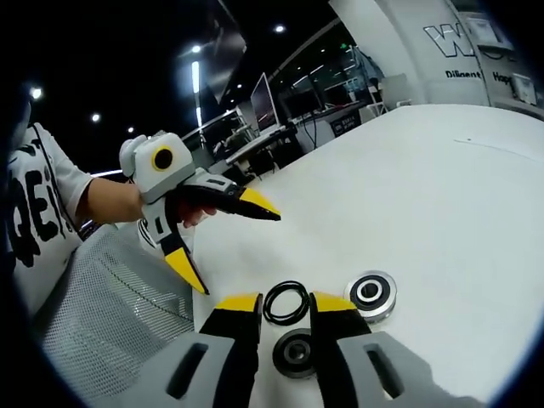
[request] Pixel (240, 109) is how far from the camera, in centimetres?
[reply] It's roughly 433.7 cm from the lens.
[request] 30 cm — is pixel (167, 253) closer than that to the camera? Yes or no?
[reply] yes
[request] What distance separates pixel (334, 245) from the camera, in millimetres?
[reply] I'd say 198 mm.
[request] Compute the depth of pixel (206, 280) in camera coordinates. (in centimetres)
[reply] Close to 25.2 cm.
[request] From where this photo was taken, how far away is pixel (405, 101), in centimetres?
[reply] About 135.4 cm from the camera.
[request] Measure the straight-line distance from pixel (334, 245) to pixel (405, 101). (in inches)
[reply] My estimate is 84.7 in.
